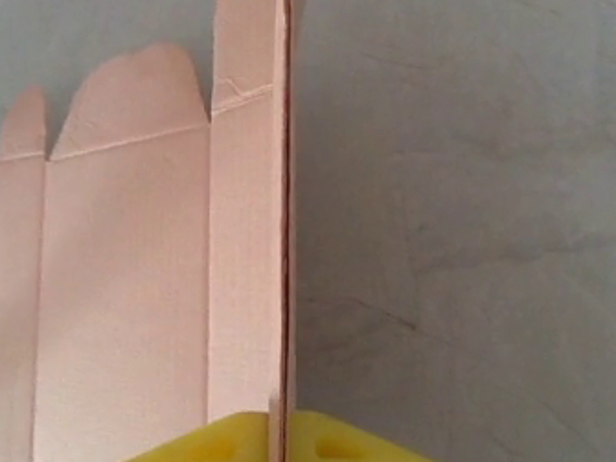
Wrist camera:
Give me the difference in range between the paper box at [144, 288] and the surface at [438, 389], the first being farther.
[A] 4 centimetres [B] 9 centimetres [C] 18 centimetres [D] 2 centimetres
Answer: A
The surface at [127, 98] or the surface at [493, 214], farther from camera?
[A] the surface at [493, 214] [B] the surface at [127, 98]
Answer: B
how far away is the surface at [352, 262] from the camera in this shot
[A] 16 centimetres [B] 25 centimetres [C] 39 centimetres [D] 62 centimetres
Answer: B
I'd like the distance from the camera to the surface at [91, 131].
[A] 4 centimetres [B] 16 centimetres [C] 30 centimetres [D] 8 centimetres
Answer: C
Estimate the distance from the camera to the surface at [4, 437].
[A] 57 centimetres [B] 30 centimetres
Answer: B
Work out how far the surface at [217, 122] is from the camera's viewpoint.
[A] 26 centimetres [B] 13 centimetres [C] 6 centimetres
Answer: A
